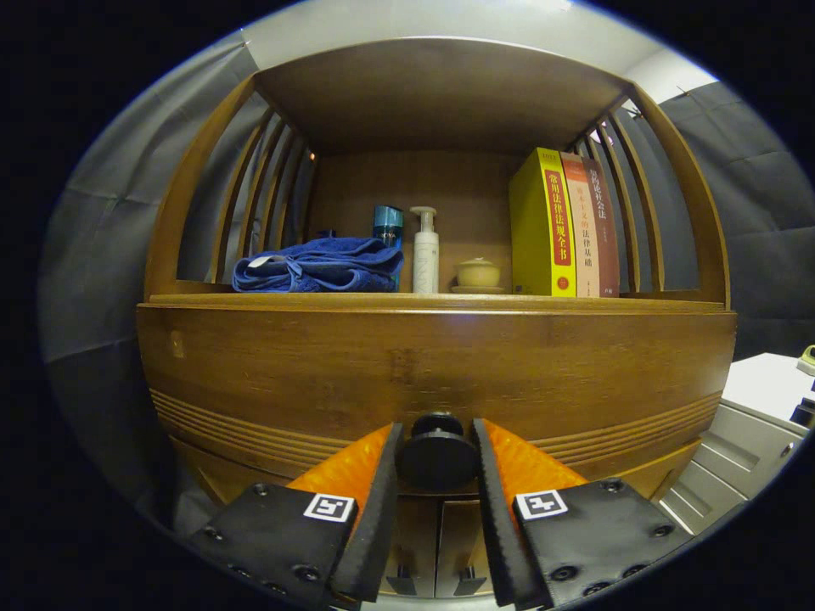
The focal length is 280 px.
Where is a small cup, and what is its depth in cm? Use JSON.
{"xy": [478, 272], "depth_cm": 41.6}
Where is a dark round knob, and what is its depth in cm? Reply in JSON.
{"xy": [436, 456], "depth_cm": 10.1}
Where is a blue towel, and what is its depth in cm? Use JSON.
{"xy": [334, 264], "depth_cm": 23.7}
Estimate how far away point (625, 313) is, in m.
0.135
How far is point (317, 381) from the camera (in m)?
0.131
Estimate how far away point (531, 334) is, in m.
0.134
